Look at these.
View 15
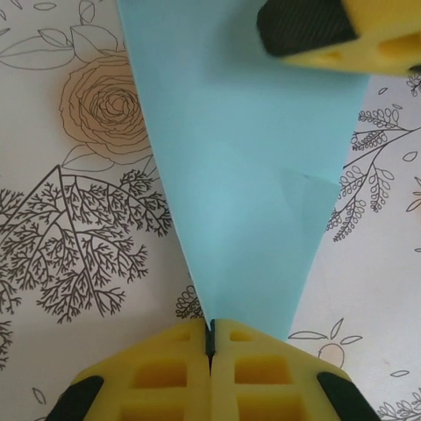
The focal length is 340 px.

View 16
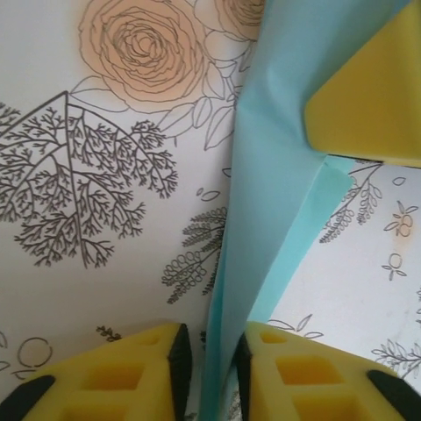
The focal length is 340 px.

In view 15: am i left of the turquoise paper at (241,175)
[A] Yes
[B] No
[A]

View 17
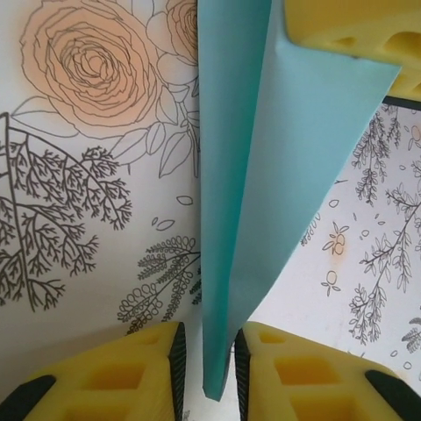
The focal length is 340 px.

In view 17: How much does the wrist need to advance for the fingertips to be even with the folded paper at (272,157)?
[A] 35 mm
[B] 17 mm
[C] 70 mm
[B]

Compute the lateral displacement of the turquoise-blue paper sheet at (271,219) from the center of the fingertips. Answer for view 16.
18 mm right

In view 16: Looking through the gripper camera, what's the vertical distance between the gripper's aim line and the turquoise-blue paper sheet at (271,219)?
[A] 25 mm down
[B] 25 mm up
[B]

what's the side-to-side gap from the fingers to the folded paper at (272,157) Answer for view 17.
16 mm right

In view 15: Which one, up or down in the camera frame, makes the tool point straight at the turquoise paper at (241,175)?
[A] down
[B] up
[B]

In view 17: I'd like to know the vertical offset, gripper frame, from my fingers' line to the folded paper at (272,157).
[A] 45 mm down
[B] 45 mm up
[B]

